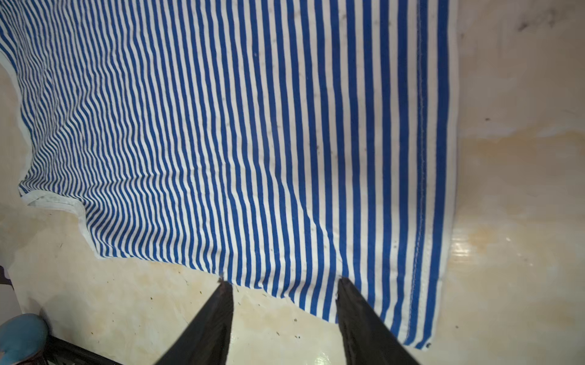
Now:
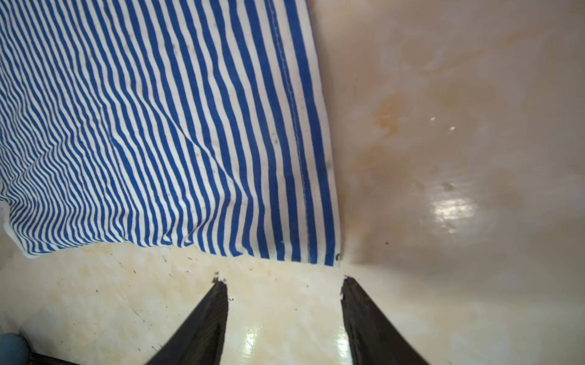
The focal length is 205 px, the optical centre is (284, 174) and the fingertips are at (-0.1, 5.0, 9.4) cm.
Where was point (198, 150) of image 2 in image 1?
[314, 227]
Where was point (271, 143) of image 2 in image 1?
[390, 246]
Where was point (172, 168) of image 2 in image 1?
[283, 231]
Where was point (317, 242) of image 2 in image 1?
[416, 332]
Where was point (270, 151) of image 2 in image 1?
[387, 251]
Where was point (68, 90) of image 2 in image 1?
[192, 140]
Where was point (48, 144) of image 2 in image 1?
[150, 171]
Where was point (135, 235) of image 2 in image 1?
[226, 272]
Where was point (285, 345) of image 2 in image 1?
out of view
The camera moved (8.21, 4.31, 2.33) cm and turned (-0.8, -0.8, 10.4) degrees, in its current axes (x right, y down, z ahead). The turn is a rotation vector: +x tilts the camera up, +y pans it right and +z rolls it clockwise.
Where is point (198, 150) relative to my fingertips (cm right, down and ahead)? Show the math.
Same point in image 1: (314, 227)
Lens distortion: small
Corrected for the turn = (314, 227) rotated by (0.8, 0.8, -10.4) degrees = (326, 218)
Parallax in x = 326 - 198 = 128 px
Pixels from centre = 326 - 284 = 42 px
Depth = (focal length × move right - pixels from centre × move ahead) / parallax = (205 × 8.21 - 42 × 2.33) / 128 = (1683.05 - 97.86) / 128 = 1585.19 / 128 = 12.4 cm
Right of the camera ≈ -5.1 cm
Down from the camera ≈ -1.3 cm
From the fingertips = (right, down, depth) - fingertips = (-5.1, -1.3, 12.4) - (-0.1, 5.0, 9.4) = (-5.0, -6.3, 3.0) cm
Would the fingertips close on that exact spot? no
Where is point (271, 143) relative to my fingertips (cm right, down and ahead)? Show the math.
Same point in image 1: (390, 246)
Lens distortion: small
Corrected for the turn = (390, 246) rotated by (0.8, 0.8, -10.4) degrees = (404, 223)
Parallax in x = 404 - 271 = 133 px
Pixels from centre = 404 - 284 = 120 px
Depth = (focal length × move right - pixels from centre × move ahead) / parallax = (205 × 8.21 - 120 × 2.33) / 133 = (1683.05 - 279.6) / 133 = 1403.45 / 133 = 10.6 cm
Right of the camera = (x - centre x) × depth / focal length = (271 - 284) × 10.6 / 205 = -0.7 cm
Down from the camera = (y - centre y) × depth / focal length = (143 - 174) × 10.6 / 205 = -1.6 cm
From the fingertips = (right, down, depth) - fingertips = (-0.7, -1.6, 10.6) - (-0.1, 5.0, 9.4) = (-0.6, -6.6, 1.2) cm
Would the fingertips close on that exact spot? no
